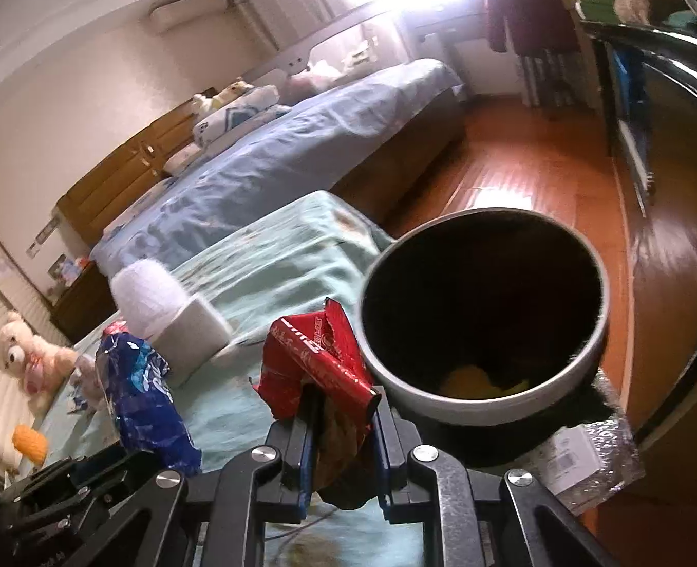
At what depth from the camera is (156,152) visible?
213.2 centimetres

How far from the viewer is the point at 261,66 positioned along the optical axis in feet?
6.620

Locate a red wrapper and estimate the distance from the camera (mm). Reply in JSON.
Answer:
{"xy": [318, 366], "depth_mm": 96}

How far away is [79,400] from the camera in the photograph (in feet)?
0.951

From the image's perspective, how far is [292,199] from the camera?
799mm

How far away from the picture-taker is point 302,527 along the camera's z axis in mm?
127

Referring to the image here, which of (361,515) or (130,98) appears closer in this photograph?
(361,515)

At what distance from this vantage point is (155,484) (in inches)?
2.21

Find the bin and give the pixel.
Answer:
(436, 391)

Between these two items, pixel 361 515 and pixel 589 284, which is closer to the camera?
pixel 361 515

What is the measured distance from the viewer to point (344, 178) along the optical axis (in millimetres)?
952

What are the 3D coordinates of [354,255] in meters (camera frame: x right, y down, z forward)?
(0.006, -0.030, 0.344)

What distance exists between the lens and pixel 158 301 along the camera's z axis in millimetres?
226

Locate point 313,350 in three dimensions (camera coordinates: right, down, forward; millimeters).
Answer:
(-11, 21, 100)

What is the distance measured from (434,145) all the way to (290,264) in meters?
1.311

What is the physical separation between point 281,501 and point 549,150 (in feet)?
5.491

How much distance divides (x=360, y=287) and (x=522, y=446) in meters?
0.185

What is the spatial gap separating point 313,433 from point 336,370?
0.065 feet

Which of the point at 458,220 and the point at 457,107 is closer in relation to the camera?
the point at 458,220
